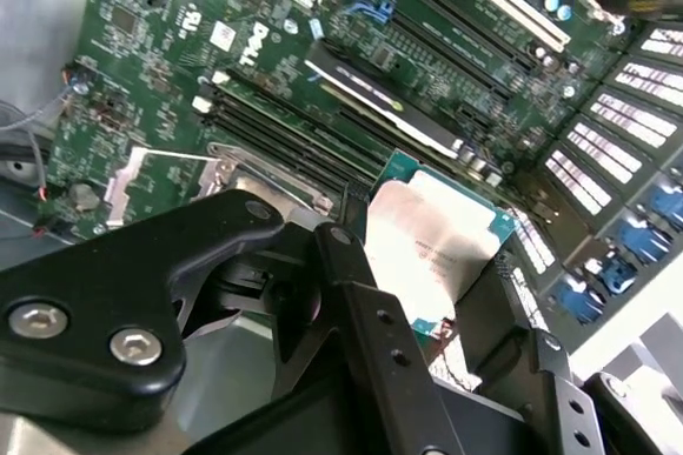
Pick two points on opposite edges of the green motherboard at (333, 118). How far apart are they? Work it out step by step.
Actual size ≈ 33.1 cm
Opposite edges: (63, 118), (569, 118)
Size in pixels = 569 − 63 = 506 px
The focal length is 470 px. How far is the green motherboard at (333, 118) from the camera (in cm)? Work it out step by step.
Distance = focal length × actual size ÷ size in pixels = 470 × 33.1 ÷ 506 = 30.7 cm
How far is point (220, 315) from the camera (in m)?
0.10
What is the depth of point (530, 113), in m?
0.30
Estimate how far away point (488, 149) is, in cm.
31.1
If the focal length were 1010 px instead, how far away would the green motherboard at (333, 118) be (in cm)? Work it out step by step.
Distance = focal length × actual size ÷ size in pixels = 1010 × 33.1 ÷ 506 = 66.1 cm
